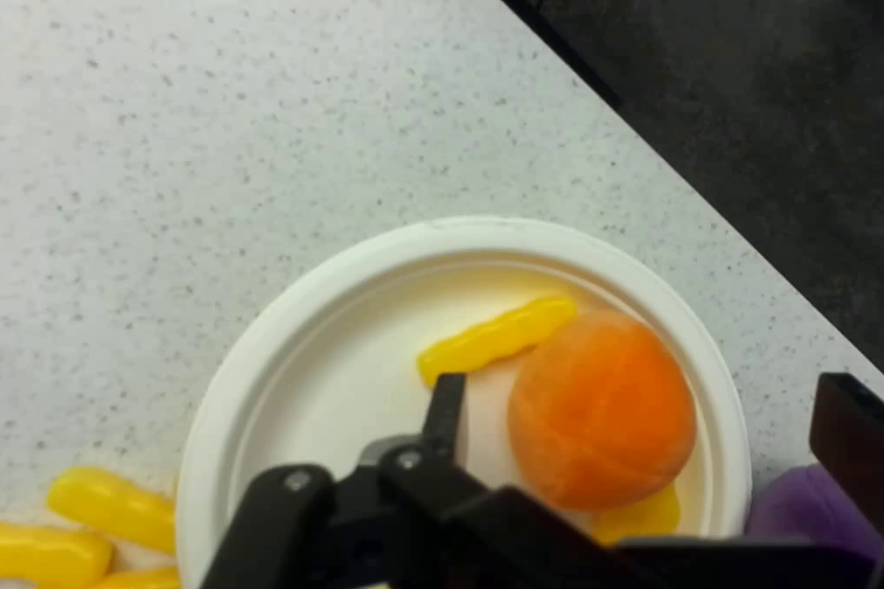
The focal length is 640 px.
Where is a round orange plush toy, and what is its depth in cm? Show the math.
Location: (599, 403)
Edges: (519, 469), (677, 364)
Size in pixels = √((677 - 519)² + (469 - 364)²) = 190 px
Physical size ≈ 5.1 cm
Depth = focal length × physical size / size in pixels = 640 × 5.1 / 190 = 17.2 cm
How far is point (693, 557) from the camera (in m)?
0.093
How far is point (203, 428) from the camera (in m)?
0.176
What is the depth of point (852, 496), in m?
0.140
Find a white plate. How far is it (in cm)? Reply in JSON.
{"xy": [316, 391], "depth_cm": 18.9}
